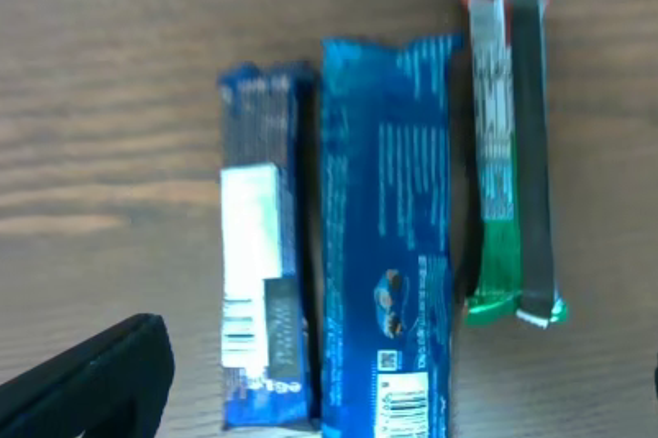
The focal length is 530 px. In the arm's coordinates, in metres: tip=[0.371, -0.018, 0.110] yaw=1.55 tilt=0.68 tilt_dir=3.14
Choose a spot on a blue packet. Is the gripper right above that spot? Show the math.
Blue packet: at (384, 256)
Going straight down, the gripper lands at: (408, 318)
Error right in the picture ≈ -0.007 m
Error up in the picture ≈ 0.019 m
Picture right, in the arm's axes = (cos(yaw), sin(yaw)) = (cos(1.55), sin(1.55)) = (0.021, 1.000)
Picture up, in the arm's axes = (-sin(yaw), cos(yaw)) = (-1.000, 0.021)
Move = error right · picture right + error up · picture up = -0.007 · (0.021, 1.000) + 0.019 · (-1.000, 0.021) = (-0.019, -0.007) m
New position = tip + move = (0.371, -0.018) + (-0.019, -0.007) = (0.352, -0.025) m
Distance to move = √((-0.019)² + (-0.007)²) = 0.02025 m
Lined up (within 0.02 m)? 0.02025 ≥ 0.02, so no
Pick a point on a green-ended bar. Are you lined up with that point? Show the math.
Green-ended bar: at (512, 158)
Going straight down, the gripper lands at: (408, 318)
Error right in the picture ≈ 0.039 m
Error up in the picture ≈ 0.057 m
Picture right, in the arm's axes = (cos(yaw), sin(yaw)) = (cos(1.55), sin(1.55)) = (0.021, 1.000)
Picture up, in the arm's axes = (-sin(yaw), cos(yaw)) = (-1.000, 0.021)
Move = error right · picture right + error up · picture up = 0.039 · (0.021, 1.000) + 0.057 · (-1.000, 0.021) = (-0.056, 0.040) m
New position = tip + move = (0.371, -0.018) + (-0.056, 0.040) = (0.315, 0.022) m
Distance to move = √((-0.056)² + 0.040²) = 0.069 m
Lined up (within 0.02 m)? 0.069 ≥ 0.02, so no
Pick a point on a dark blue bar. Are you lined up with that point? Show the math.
Dark blue bar: at (261, 240)
Going straight down, the gripper lands at: (408, 318)
Error right in the picture ≈ -0.054 m
Error up in the picture ≈ 0.025 m
Picture right, in the arm's axes = (cos(yaw), sin(yaw)) = (cos(1.55), sin(1.55)) = (0.021, 1.000)
Picture up, in the arm's axes = (-sin(yaw), cos(yaw)) = (-1.000, 0.021)
Move = error right · picture right + error up · picture up = -0.054 · (0.021, 1.000) + 0.025 · (-1.000, 0.021) = (-0.026, -0.053) m
New position = tip + move = (0.371, -0.018) + (-0.026, -0.053) = (0.345, -0.071) m
Distance to move = √((-0.026)² + (-0.053)²) = 0.059 m
Lined up (within 0.02 m)? 0.059 ≥ 0.02, so no
